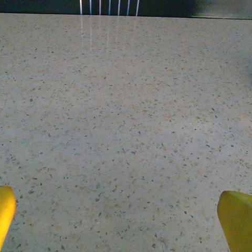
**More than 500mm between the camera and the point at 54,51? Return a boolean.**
false

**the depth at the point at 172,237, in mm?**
About 150mm from the camera.

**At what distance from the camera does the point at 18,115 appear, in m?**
The point at 18,115 sits about 0.209m away.

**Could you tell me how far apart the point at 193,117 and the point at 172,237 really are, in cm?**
Around 13.1cm, point to point.

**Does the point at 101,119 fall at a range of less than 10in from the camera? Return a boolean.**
true

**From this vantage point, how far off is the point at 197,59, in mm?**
I'd estimate 322mm.

